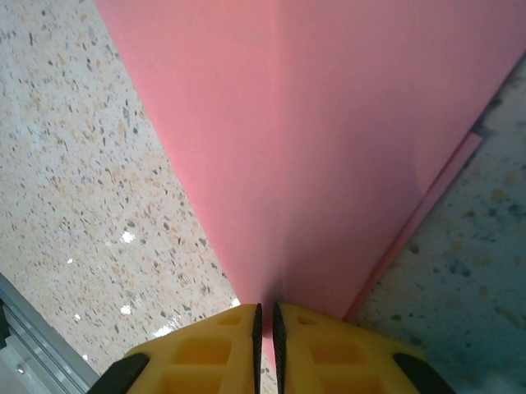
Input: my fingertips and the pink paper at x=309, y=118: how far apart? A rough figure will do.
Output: about 6 cm
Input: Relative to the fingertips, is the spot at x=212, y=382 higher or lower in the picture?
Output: lower
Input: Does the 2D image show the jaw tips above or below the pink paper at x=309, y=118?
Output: below
